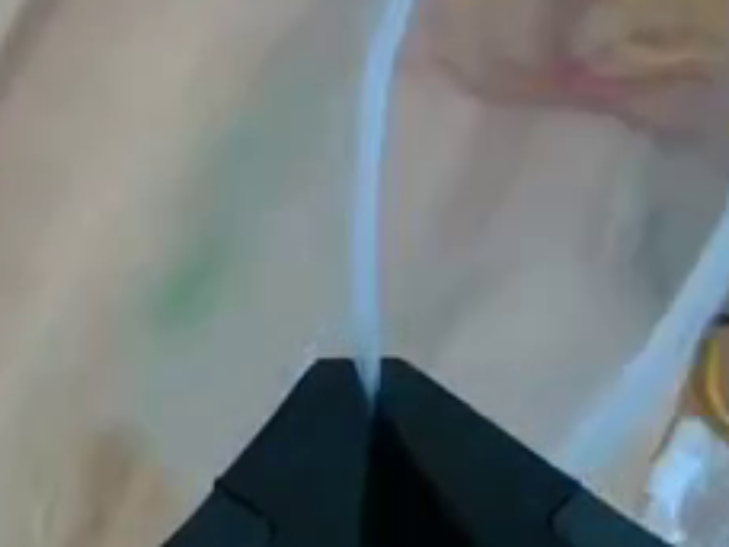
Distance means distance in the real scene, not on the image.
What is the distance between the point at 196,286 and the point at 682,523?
0.152 m

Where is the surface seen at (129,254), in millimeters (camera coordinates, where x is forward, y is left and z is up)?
(281, 65, 5)

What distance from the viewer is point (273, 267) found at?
0.289m

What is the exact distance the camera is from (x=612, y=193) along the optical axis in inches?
12.36

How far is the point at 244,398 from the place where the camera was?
0.927ft

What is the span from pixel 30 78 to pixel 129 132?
0.032 m

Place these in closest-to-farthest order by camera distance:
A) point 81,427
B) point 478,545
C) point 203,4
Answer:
point 478,545 → point 81,427 → point 203,4

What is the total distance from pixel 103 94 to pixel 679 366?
183mm

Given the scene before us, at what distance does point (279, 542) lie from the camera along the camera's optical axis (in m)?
0.066

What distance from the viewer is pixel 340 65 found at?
0.991 ft

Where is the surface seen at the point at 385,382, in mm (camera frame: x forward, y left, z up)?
(97, -2, -10)

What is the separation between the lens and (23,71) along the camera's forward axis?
282 millimetres

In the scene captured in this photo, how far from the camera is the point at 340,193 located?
0.973 feet

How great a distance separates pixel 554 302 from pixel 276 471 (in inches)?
9.31

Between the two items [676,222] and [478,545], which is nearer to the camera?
[478,545]

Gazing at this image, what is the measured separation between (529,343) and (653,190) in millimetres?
61

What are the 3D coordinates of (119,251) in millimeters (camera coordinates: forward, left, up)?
(281, 68, 6)

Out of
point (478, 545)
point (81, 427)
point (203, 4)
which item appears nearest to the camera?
point (478, 545)

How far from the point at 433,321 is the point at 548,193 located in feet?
0.171

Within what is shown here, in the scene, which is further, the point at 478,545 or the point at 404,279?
the point at 404,279

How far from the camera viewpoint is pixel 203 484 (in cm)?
27.7

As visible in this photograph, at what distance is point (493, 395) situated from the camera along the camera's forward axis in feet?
0.976
